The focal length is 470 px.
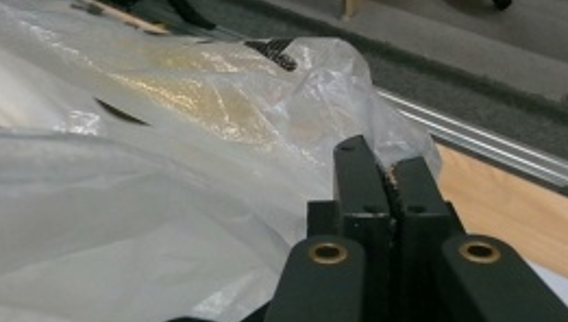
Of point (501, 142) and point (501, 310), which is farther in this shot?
point (501, 142)

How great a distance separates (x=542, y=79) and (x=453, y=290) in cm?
154.7

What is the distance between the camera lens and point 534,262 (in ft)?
1.283

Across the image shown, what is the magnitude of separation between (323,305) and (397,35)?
1.593m

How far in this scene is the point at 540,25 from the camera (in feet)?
5.071

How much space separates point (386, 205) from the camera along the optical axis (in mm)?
81

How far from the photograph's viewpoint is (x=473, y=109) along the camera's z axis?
1.314 m

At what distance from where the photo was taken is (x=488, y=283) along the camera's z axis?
2.41 inches

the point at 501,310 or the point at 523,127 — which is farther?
the point at 523,127

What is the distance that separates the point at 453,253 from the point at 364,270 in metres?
0.013

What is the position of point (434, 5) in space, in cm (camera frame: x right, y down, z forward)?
(54.2, -56.1, 164.0)

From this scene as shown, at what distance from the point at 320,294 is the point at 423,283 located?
0.024 metres

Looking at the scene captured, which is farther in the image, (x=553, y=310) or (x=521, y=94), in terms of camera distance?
(x=521, y=94)

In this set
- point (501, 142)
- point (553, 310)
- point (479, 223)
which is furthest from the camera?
point (501, 142)

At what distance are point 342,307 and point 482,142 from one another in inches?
49.90

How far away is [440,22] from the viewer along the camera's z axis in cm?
157.8

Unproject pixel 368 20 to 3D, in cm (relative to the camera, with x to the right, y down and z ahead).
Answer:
(29.6, -48.8, 160.5)

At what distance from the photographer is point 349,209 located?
0.080m

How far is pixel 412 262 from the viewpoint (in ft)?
0.253

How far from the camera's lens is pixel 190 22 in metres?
1.585

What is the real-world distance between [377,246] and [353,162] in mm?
27

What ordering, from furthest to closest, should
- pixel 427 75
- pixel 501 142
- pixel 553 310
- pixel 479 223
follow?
pixel 427 75
pixel 501 142
pixel 479 223
pixel 553 310

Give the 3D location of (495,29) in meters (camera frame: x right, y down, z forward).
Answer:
(0.722, -0.450, 1.540)
